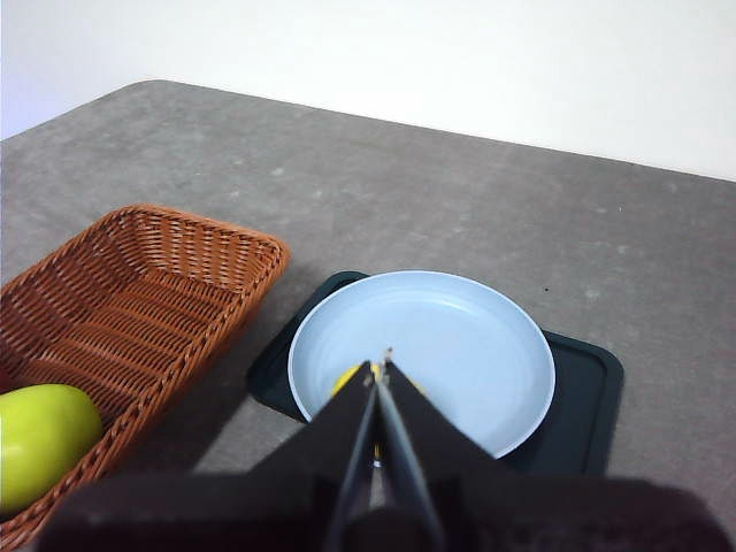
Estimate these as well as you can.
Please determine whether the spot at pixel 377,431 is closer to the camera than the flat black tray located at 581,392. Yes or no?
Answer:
Yes.
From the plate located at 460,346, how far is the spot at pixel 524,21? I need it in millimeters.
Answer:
Looks like 438 mm.
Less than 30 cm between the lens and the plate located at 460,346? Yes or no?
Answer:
No.
